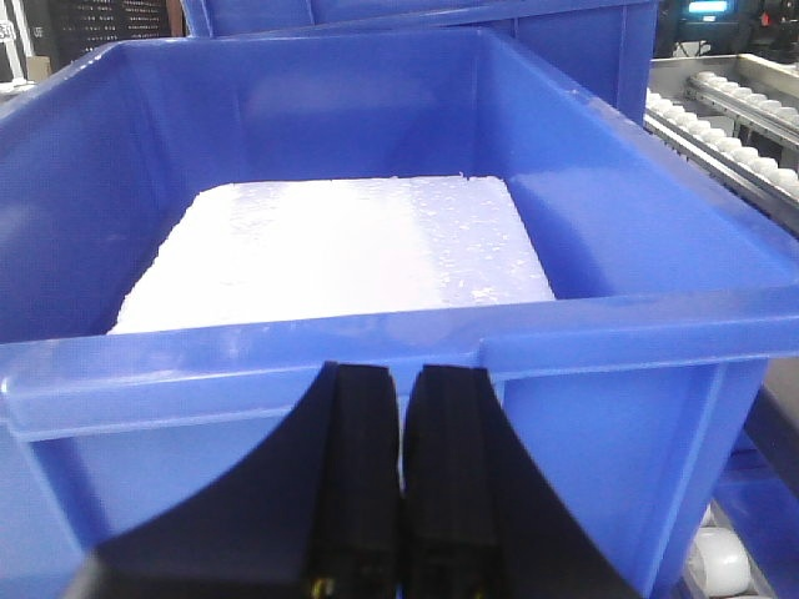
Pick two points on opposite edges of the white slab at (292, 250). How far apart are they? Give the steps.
Actual size ≈ 25.6 cm
Endpoints: (152, 261), (525, 232)
Size in pixels = √((525 - 152)² + (261 - 232)²) = 374 px
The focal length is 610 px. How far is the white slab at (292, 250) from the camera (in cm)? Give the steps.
Distance from the camera = focal length · actual size / size in pixels = 610 · 25.6 / 374 = 41.8 cm
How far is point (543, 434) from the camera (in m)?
0.214
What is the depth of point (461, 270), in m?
0.377
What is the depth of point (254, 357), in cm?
17.2
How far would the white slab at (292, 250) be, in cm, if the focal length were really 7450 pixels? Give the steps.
Distance from the camera = focal length · actual size / size in pixels = 7450 · 25.6 / 374 = 509.9 cm
